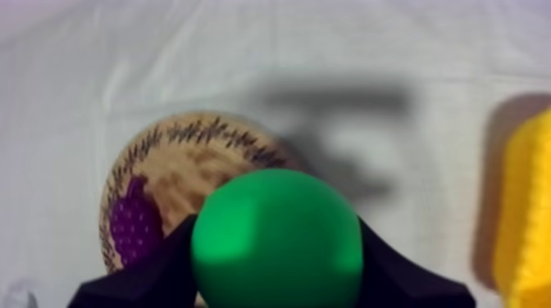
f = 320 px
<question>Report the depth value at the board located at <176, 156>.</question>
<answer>348 millimetres</answer>
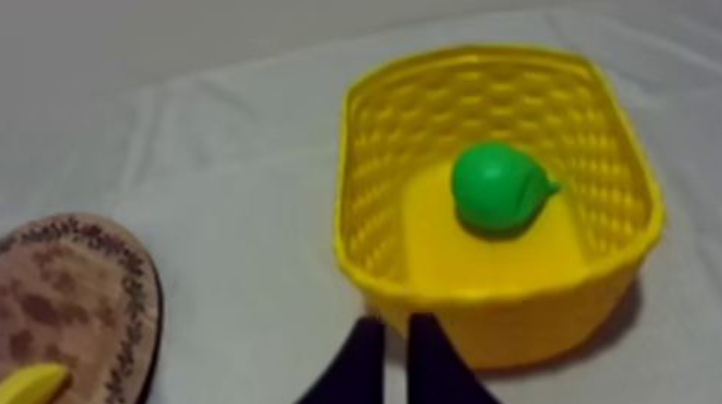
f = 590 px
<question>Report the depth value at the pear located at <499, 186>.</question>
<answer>395 millimetres</answer>
